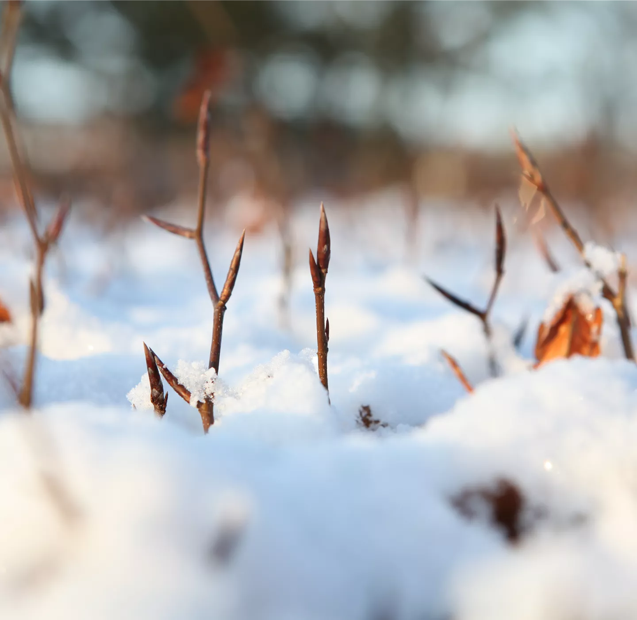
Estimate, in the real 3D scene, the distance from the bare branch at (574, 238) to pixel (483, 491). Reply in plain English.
As the crow flies, the bare branch at (574, 238) to pixel (483, 491) is 0.094 m.
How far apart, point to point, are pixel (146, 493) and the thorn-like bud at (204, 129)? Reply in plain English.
Pixel (146, 493) and the thorn-like bud at (204, 129) are 0.104 m apart.
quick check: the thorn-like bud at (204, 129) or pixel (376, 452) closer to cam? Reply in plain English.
The thorn-like bud at (204, 129) and pixel (376, 452) differ in depth, and the closer of them is pixel (376, 452).
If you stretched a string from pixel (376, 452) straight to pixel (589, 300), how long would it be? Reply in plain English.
The real-world distance between pixel (376, 452) and pixel (589, 300) is approximately 0.102 m.
